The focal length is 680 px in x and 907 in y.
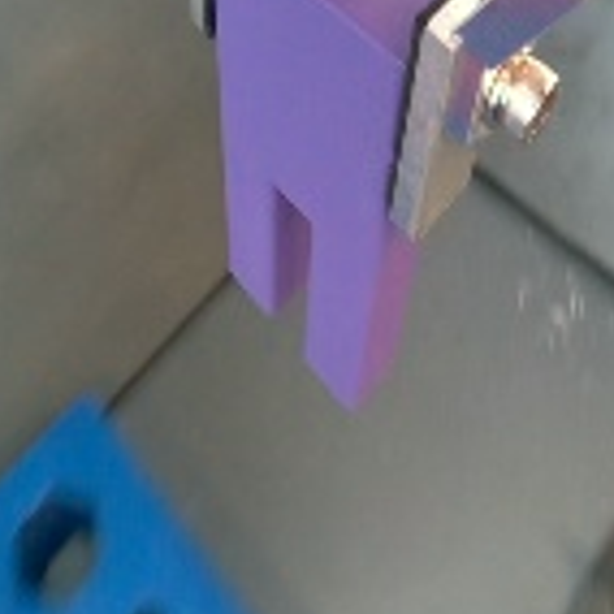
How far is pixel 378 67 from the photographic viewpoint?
0.122 metres

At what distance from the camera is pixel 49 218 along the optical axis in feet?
1.235

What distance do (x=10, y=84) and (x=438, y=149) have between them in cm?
31.0

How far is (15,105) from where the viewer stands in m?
0.360

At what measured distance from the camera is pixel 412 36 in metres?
0.114

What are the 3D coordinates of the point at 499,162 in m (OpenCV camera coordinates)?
(0.137, -0.078, 0.486)

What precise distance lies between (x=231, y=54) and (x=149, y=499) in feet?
0.739

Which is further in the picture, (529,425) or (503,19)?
(529,425)

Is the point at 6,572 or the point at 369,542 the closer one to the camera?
the point at 6,572

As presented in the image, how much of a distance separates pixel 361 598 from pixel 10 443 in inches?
7.97

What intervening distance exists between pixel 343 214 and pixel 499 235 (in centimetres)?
35.1

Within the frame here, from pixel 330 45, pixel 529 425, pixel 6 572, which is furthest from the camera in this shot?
pixel 529 425

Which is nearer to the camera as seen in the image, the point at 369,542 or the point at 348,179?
the point at 348,179

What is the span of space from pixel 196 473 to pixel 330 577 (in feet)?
0.289

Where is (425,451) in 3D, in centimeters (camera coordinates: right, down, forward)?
(7.0, 6.3, 41.2)

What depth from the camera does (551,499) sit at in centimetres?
40.3

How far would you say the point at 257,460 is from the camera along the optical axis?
40.5 centimetres

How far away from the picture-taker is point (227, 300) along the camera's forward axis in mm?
450

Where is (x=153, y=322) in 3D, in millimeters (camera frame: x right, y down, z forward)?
(-95, 7, 419)

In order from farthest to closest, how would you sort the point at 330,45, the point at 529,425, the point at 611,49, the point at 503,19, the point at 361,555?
the point at 611,49 → the point at 529,425 → the point at 361,555 → the point at 330,45 → the point at 503,19

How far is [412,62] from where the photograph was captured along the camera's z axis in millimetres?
117

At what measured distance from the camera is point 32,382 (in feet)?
1.243

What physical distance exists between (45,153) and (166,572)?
0.184m
